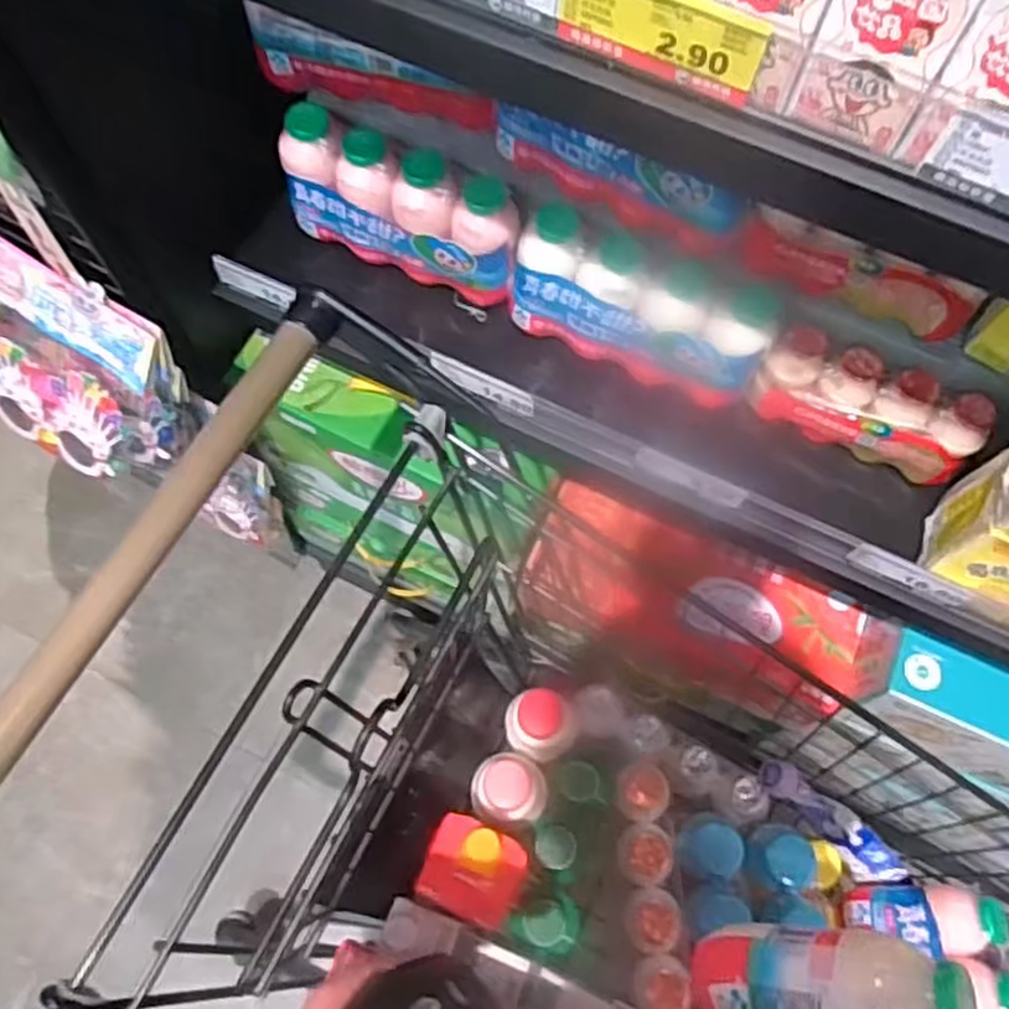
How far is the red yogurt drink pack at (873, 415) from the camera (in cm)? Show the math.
Opposite edges: (760, 362), (981, 449)
True span: about 18.9 cm
Span in pixels = sqrt((981 - 760)^2 + (449 - 362)^2) = 238 px
Focal length: about 830 px
Distance = focal length * true span / span in pixels = 830 * 18.9 / 238 = 65.9 cm
